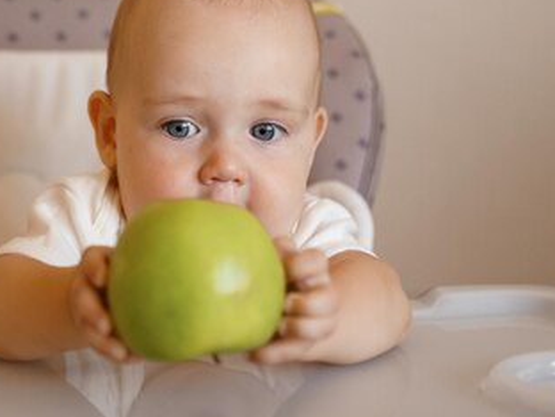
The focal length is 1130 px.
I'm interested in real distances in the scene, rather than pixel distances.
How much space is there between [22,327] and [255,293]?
0.24m

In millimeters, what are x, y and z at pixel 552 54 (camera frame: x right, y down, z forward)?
(395, -223, 1667)

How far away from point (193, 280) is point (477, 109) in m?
1.17

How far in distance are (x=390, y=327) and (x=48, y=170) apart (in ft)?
1.64

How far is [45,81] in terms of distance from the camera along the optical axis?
3.92ft

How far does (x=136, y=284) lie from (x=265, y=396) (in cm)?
17

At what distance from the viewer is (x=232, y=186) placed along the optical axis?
0.85 meters

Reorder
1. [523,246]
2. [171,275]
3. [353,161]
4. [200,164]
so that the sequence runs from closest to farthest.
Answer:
[171,275] < [200,164] < [353,161] < [523,246]

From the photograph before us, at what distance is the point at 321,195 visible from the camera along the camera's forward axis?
1138 mm

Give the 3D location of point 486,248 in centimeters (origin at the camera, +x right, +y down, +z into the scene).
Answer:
(31, 6, 172)

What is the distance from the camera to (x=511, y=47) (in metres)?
1.67

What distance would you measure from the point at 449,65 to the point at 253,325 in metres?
1.15

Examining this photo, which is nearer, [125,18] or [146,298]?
[146,298]

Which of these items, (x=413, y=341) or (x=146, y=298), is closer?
(x=146, y=298)

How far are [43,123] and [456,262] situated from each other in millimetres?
762

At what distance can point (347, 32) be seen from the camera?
1234 mm

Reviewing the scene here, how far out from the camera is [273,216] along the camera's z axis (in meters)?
0.88

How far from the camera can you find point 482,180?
1.69 meters

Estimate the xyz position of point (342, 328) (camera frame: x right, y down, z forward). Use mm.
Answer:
(43, 81, 773)

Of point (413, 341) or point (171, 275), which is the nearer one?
point (171, 275)

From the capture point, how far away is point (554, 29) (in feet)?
5.46

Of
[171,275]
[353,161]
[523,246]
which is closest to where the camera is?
[171,275]

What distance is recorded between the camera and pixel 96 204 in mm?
954
